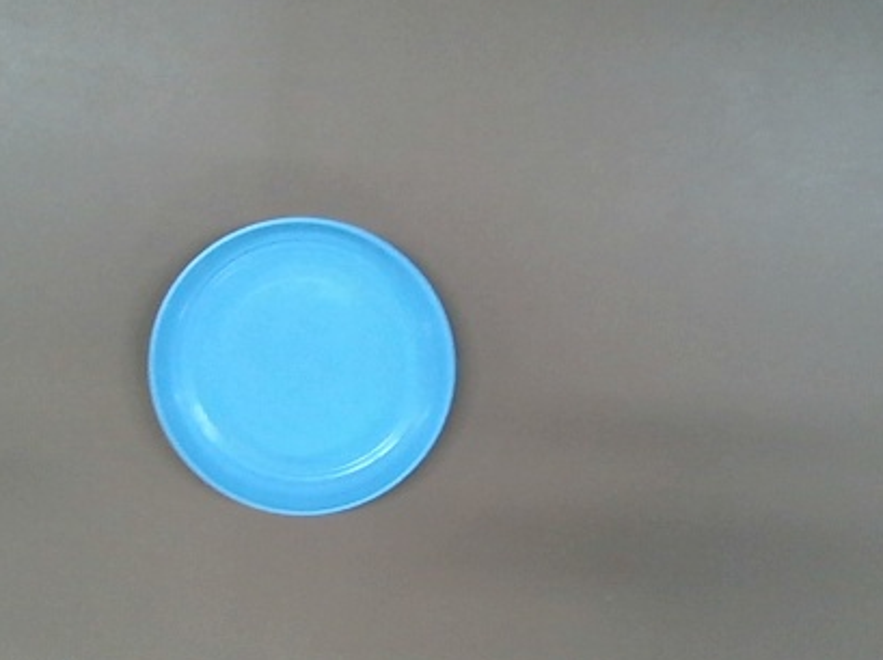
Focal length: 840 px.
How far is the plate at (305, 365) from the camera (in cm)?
55.2
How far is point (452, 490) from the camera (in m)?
0.592
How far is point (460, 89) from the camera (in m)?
0.535
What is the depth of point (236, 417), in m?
0.570
